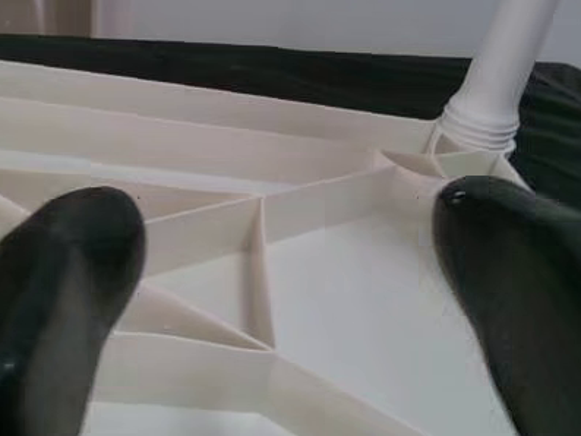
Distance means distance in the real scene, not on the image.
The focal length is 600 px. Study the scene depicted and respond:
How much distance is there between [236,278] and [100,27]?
22.48 inches

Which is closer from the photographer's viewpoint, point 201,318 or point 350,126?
point 201,318

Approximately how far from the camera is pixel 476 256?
9.3cm

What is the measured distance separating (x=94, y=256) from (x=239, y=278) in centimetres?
19.0

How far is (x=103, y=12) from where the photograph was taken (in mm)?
709

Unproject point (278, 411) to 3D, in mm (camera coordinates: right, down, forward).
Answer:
(-4, 68, 216)

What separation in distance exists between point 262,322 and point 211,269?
0.147ft

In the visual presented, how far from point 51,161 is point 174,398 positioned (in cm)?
19.5

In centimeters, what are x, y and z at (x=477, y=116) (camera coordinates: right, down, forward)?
(12.1, -6.6, 39.5)

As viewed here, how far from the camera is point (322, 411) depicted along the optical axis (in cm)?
21.9

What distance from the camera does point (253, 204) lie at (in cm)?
29.3

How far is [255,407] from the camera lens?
0.215 m

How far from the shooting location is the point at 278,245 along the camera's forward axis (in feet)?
0.971

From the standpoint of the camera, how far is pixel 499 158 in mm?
397

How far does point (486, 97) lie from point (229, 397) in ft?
0.887

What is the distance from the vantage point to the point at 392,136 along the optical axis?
0.421 m

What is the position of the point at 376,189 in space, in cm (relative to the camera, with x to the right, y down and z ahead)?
(4.8, -1.6, 34.3)

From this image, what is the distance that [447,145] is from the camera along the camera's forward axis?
0.408 m

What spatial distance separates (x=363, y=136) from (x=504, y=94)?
93 mm
